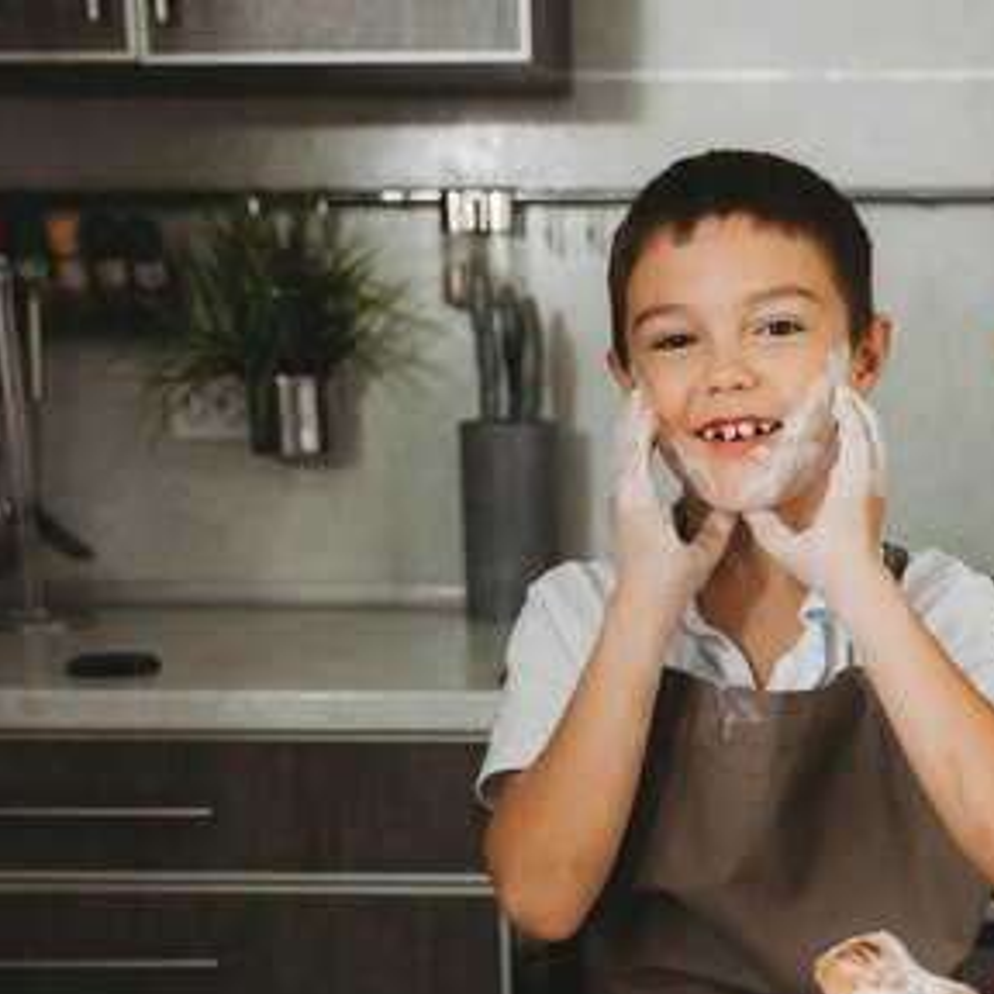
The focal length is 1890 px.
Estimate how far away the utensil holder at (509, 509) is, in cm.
253.9
